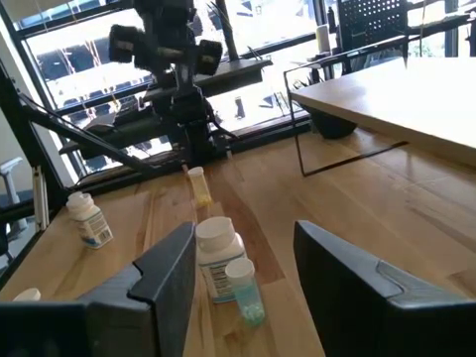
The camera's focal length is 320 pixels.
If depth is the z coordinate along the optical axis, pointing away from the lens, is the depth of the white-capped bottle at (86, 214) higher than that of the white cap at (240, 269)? yes
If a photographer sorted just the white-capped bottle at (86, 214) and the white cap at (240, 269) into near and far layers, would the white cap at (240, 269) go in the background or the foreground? the foreground
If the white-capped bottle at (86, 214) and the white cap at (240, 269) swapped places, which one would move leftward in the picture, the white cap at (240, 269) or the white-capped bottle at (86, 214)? the white cap
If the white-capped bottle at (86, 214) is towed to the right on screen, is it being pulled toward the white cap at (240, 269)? yes
